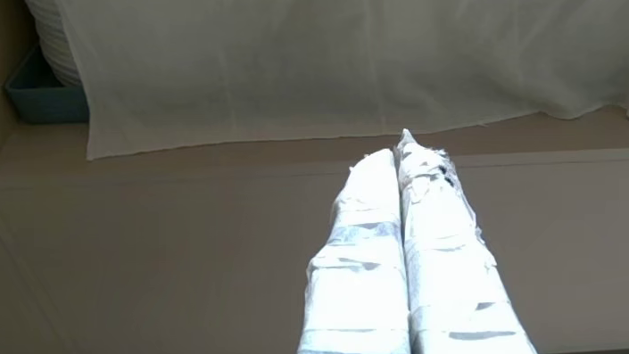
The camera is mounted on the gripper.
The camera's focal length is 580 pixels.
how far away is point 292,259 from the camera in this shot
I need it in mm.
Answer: 613 mm, roughly.
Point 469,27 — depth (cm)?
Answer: Its depth is about 53.1 cm.
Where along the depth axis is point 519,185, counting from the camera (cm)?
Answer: Point 519,185 sits about 54.9 cm away.
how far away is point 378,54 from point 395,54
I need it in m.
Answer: That's roughly 0.016 m.
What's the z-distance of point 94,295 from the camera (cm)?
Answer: Estimated at 64.7 cm.
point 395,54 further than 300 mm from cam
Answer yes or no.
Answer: Yes
